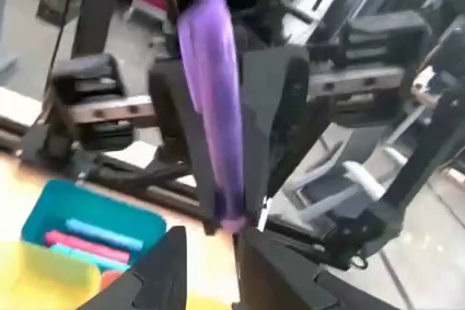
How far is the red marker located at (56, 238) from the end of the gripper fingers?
roughly 17.3 inches
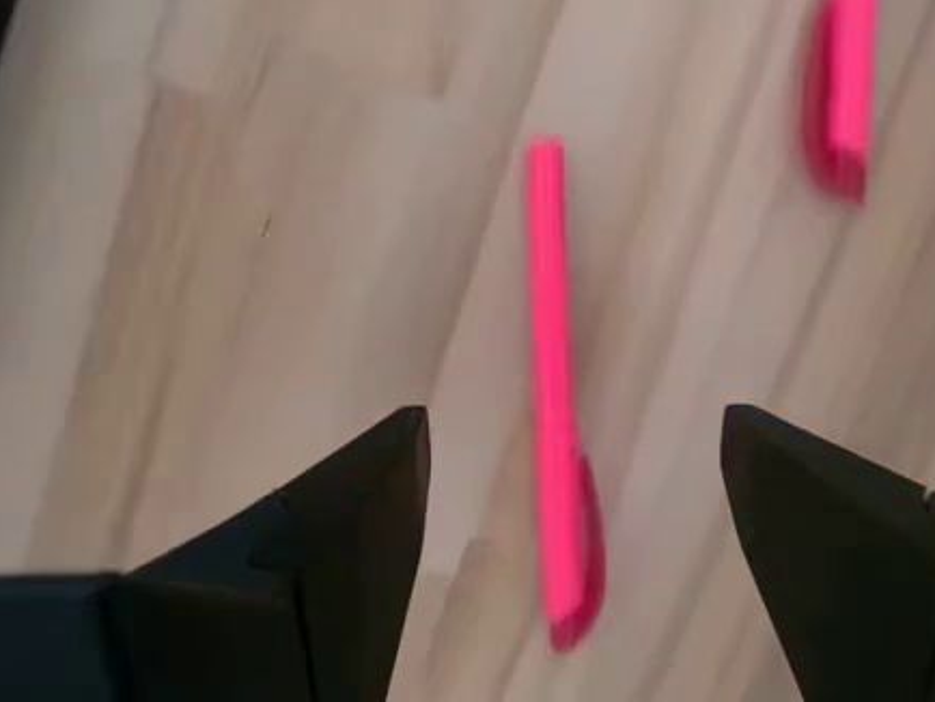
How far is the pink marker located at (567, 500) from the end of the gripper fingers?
roughly 3.2 inches
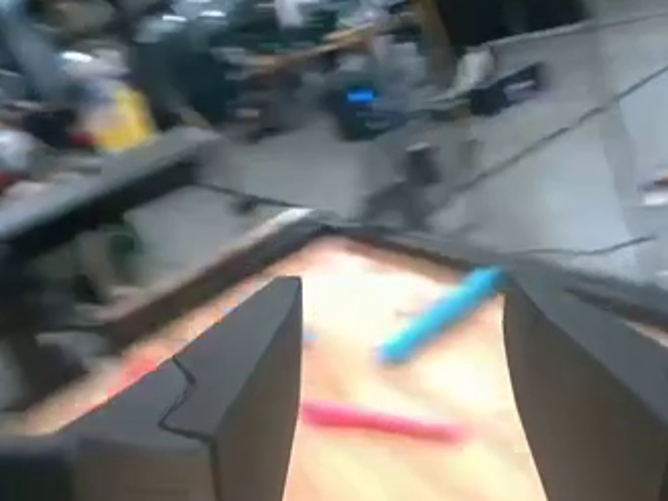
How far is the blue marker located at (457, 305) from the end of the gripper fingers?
roughly 16.7 inches
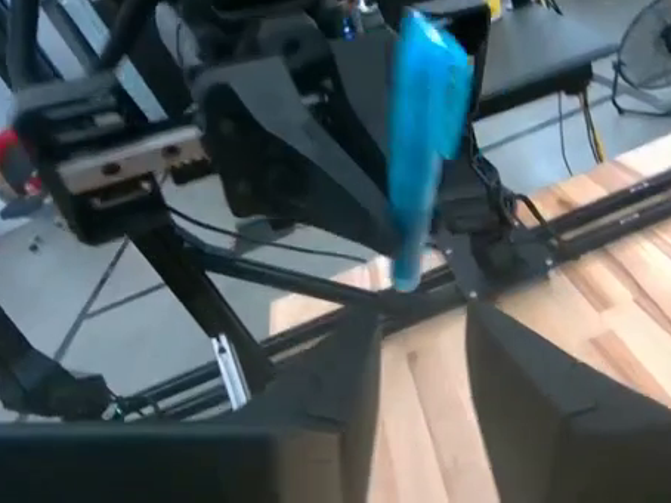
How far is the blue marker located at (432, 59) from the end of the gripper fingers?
roughly 2.3 inches
